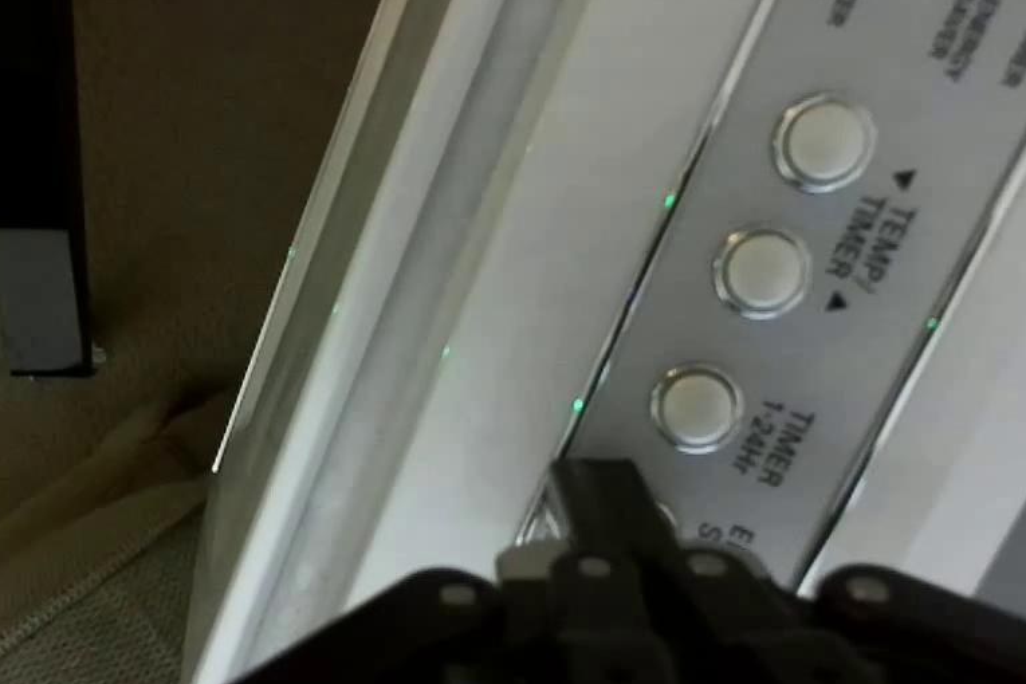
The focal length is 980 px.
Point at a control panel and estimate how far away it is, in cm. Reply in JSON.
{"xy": [801, 352], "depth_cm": 16.7}
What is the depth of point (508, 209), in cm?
17.4
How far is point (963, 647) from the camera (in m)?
0.11
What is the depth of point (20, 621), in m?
0.35
